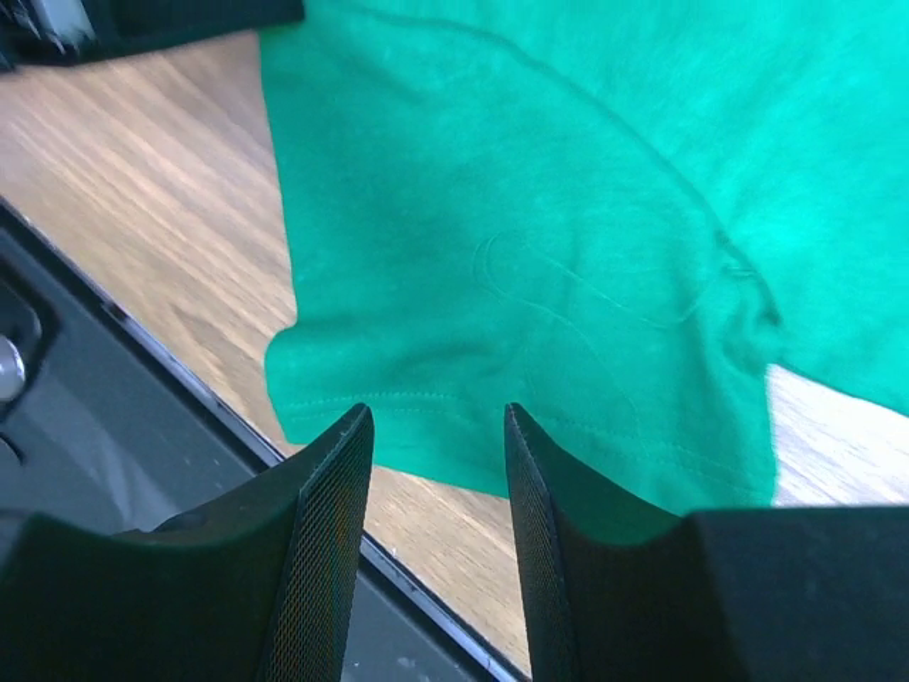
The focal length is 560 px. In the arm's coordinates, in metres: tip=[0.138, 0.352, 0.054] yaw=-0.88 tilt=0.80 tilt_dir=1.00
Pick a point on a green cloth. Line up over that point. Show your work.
Green cloth: pixel (578, 212)
Where the gripper would land: (479, 386)
Error right in the picture ≈ 0.032 m
Error up in the picture ≈ 0.056 m
Picture right, in the arm's axes = (cos(yaw), sin(yaw)) = (cos(-0.88), sin(-0.88)) = (0.637, -0.771)
Picture up, in the arm's axes = (-sin(yaw), cos(yaw)) = (0.771, 0.637)
Move = error right × picture right + error up × picture up = 0.032 × (0.637, -0.771) + 0.056 × (0.771, 0.637) = (0.064, 0.011) m
Target = tip + move = (0.138, 0.352) + (0.064, 0.011) = (0.202, 0.363) m
Distance to move = √(0.064² + 0.011²) = 0.065 m
Lined up before the move (within 0.02 m)? 0.065 ≥ 0.02, so no
